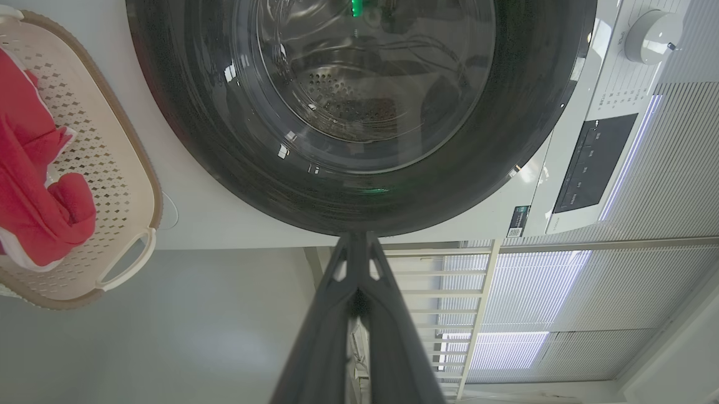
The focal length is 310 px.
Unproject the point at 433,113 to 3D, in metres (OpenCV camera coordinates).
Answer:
(0.099, -0.116, 0.410)

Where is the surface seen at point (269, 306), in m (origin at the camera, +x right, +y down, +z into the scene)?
(-0.354, 0.419, 1.195)

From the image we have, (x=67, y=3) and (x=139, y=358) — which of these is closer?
(x=67, y=3)

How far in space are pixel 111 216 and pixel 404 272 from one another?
1.78 m

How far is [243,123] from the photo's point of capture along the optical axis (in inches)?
15.61

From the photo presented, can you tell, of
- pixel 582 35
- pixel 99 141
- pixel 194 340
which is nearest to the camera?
pixel 582 35

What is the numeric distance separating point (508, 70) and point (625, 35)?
0.14m

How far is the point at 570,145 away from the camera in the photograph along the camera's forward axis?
42.3 cm

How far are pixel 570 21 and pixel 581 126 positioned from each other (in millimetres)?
163

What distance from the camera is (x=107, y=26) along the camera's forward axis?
35.3 cm

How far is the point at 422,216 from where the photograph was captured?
0.44 m

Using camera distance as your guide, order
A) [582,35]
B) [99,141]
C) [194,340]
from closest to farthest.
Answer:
[582,35], [99,141], [194,340]

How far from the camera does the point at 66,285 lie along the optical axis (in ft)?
1.11

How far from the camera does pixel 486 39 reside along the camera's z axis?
34.9 cm

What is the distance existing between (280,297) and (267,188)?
1007 mm

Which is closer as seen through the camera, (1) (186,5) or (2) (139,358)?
(1) (186,5)

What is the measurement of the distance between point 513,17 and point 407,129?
0.17m

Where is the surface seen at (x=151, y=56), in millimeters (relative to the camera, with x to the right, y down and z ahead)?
(-231, -162, 337)

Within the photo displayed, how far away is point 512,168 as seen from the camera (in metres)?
0.39

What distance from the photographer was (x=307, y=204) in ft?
1.46

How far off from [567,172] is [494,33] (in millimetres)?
237

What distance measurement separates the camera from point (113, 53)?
0.37 meters
